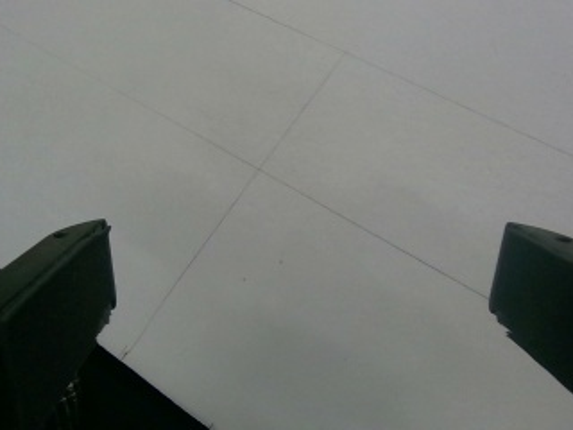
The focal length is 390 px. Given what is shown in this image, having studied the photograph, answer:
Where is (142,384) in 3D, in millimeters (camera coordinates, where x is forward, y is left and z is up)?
(163, 62, -73)

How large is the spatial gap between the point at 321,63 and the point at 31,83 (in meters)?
0.169

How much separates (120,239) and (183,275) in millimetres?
37

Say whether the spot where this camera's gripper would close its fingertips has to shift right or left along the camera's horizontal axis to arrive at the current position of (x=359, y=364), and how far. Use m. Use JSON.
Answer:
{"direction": "right", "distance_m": 0.029}

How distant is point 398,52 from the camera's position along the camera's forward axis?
23.3 cm

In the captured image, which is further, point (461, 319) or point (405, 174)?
point (405, 174)

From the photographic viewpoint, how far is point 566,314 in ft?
0.239

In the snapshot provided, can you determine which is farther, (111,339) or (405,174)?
(405,174)

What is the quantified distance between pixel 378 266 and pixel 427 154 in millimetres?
67

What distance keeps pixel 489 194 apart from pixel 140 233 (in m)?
0.175

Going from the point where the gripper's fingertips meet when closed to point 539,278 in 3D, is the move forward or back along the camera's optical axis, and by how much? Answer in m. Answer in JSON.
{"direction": "back", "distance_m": 0.033}

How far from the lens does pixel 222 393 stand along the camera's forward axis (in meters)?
0.162

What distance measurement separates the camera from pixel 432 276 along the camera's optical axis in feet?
0.603

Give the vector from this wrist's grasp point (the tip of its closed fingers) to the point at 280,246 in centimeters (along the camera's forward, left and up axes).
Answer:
(7.4, 0.6, -0.9)

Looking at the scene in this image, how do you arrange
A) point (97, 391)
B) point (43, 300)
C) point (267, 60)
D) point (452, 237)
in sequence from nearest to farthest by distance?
point (43, 300) < point (97, 391) < point (452, 237) < point (267, 60)

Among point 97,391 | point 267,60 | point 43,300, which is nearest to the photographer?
point 43,300

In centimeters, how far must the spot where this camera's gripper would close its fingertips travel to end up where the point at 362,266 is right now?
8.1

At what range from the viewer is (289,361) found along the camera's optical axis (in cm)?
16.8

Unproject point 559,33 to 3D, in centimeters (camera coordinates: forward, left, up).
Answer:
(24.3, -16.4, 11.0)

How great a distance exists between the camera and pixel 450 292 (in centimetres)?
18.1

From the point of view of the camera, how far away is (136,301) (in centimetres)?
17.5

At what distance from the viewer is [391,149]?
0.683ft

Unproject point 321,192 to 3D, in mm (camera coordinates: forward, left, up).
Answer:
(198, -17, 11)

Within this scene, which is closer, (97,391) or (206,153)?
(97,391)

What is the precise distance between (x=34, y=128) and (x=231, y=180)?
0.115 m

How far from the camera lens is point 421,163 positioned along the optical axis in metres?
0.206

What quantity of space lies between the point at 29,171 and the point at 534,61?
290mm
